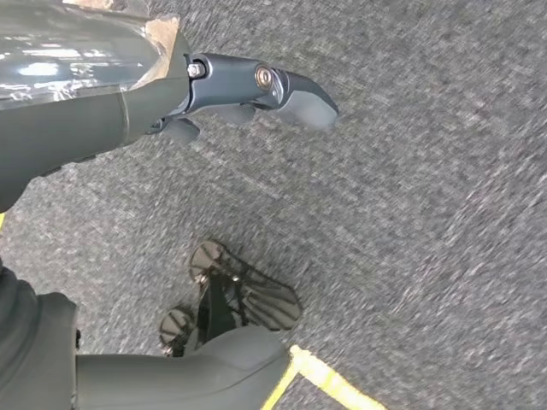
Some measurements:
Prompt: Depth to point (273, 33), please. Use a full sentence.
Response: Point (273, 33) appears at a camera distance of 59.8 cm.

Prompt: Estimate depth: point (512, 393). Use a full sentence.
Response: The distance from the camera to point (512, 393) comes out to 59.1 cm.

Prompt: how far between point (315, 333) and point (273, 33)
Use a full sentence.
Response: The Euclidean distance from point (315, 333) to point (273, 33) measures 51.4 cm.

Prompt: How far is point (366, 116) from point (479, 127)? Use a full sentence.
Response: The vector from point (366, 116) to point (479, 127) has a length of 15.6 cm.

Prompt: Tell me how far into the scene point (479, 127) sits, measured from the camera. Use a full sentence.
Response: The camera sees point (479, 127) at a depth of 54.4 cm.

Prompt: Judging by depth only, is point (238, 138) nearer to the viewer than point (445, 26)? Reply YES or NO.
Response: NO.

Prompt: Can you measure point (512, 393) to point (445, 26)? Use a full sentence.
Response: The segment joining point (512, 393) and point (445, 26) has a length of 55.8 cm.

